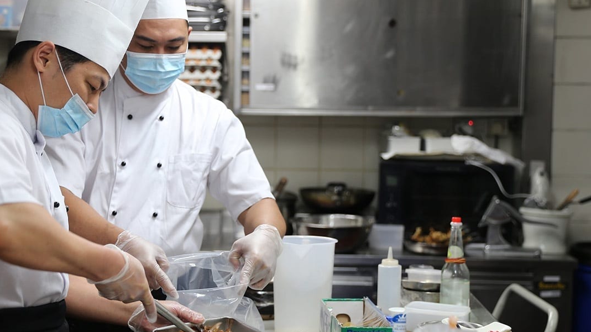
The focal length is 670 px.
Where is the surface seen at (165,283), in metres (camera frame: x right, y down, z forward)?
(-0.32, 0.29, 1.62)

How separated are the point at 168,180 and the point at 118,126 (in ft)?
0.79

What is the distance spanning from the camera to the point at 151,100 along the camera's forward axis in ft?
7.23

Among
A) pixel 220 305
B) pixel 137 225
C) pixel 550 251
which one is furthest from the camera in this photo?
pixel 550 251

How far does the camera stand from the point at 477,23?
3.67m

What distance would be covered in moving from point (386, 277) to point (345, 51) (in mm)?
1966

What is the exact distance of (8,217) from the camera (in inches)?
45.5

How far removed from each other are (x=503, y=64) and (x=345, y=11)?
0.91 metres

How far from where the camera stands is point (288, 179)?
13.3 ft

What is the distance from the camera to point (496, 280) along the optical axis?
3335mm

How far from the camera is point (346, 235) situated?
323cm

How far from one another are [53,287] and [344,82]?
248 cm

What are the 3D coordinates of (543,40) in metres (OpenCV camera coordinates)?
(1.37, -0.70, 3.78)

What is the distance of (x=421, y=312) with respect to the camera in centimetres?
177

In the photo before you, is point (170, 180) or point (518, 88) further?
point (518, 88)

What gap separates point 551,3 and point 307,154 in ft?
5.24

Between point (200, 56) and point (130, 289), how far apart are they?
2378 mm

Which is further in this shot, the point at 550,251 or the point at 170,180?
the point at 550,251

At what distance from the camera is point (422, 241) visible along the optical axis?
3411 millimetres

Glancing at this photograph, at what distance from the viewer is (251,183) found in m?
2.20

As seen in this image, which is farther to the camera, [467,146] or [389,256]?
[467,146]

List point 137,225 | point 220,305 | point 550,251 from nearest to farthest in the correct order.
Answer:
point 220,305, point 137,225, point 550,251

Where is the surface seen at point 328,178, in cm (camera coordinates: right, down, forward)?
(20, 7, 405)
